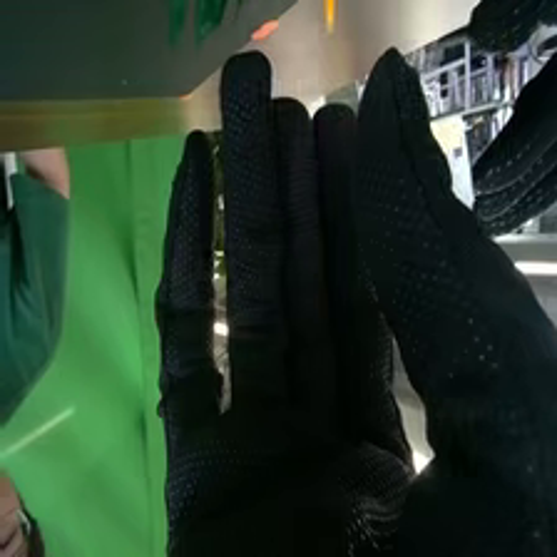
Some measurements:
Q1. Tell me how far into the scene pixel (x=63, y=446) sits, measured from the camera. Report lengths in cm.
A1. Roughly 100.4 centimeters from the viewpoint.

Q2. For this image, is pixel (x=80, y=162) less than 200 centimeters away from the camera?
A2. Yes.

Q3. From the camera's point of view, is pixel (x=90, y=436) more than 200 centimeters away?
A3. No.

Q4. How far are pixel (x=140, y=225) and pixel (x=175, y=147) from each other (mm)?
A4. Looks like 269 millimeters.

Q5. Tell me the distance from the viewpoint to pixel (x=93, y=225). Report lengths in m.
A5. Around 1.065 meters.

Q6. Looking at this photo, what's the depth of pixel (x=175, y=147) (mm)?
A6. Its depth is about 1321 millimeters.

